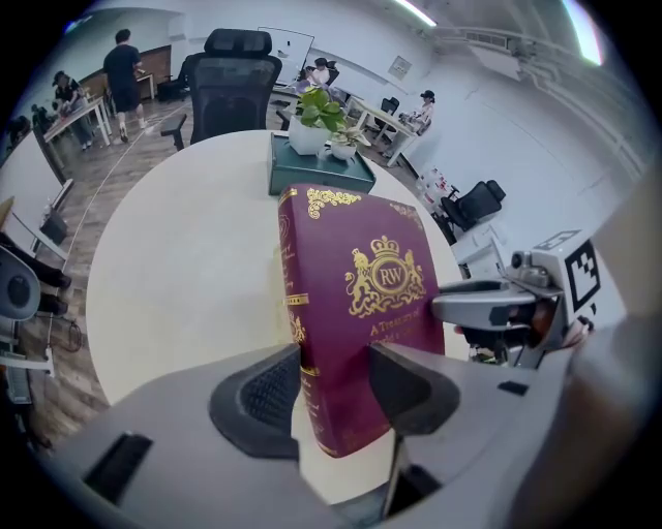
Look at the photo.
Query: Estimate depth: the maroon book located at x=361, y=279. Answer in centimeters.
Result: Roughly 10.7 cm.
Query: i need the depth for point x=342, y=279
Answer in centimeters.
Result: Roughly 10.2 cm.
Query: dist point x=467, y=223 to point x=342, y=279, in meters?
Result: Roughly 2.665 m.
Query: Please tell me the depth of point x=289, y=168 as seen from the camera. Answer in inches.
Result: Roughly 10.4 in.
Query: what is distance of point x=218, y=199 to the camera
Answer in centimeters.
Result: Roughly 25.8 cm.
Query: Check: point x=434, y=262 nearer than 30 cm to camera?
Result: No.
